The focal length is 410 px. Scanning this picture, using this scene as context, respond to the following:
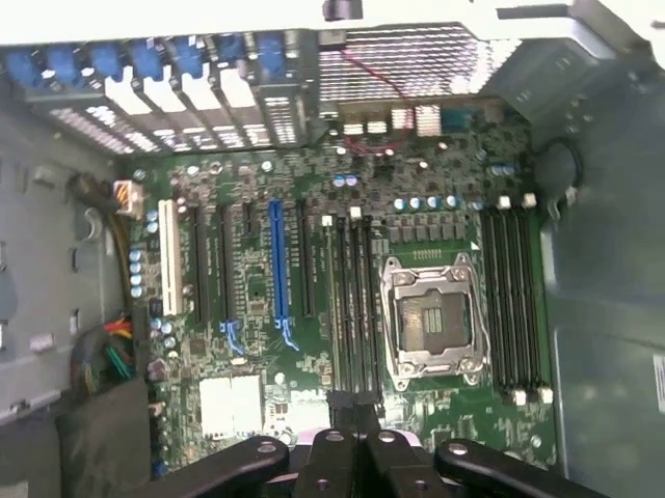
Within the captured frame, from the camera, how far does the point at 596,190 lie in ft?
0.84

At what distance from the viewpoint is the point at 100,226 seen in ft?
0.93

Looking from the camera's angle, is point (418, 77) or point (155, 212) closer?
point (418, 77)

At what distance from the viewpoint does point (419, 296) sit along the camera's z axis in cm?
31.5

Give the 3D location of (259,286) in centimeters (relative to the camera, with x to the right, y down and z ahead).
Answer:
(-5.6, 2.6, 31.7)

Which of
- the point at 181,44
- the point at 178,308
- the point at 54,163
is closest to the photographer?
the point at 181,44

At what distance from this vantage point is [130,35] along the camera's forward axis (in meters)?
0.17

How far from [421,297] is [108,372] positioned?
229 mm

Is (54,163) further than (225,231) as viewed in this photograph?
No

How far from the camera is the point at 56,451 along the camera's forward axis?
0.19 metres

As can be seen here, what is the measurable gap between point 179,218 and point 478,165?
0.24 m

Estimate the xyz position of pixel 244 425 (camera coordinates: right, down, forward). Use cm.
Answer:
(-6.5, 12.8, 30.4)

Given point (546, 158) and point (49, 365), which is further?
point (546, 158)

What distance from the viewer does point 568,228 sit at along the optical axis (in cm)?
29.1

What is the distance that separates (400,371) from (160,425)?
18.8 cm

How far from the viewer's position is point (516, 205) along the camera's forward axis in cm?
31.3

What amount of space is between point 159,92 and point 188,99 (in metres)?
0.02

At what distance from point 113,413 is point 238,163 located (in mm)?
194

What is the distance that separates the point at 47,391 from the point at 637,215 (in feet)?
1.10

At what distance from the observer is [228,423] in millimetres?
303

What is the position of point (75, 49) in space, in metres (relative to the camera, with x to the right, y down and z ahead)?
(-0.124, -0.099, 0.196)

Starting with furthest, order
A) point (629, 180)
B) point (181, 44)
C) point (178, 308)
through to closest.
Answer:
point (178, 308) → point (629, 180) → point (181, 44)

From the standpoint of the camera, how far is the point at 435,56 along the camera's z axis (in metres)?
0.23
